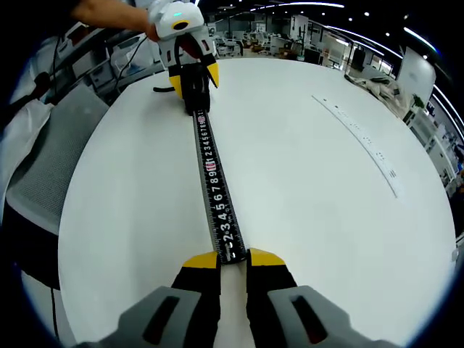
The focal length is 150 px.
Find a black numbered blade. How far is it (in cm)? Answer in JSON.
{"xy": [228, 241], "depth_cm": 11.8}
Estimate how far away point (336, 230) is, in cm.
13.2
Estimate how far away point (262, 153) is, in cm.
19.3
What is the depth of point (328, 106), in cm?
28.2
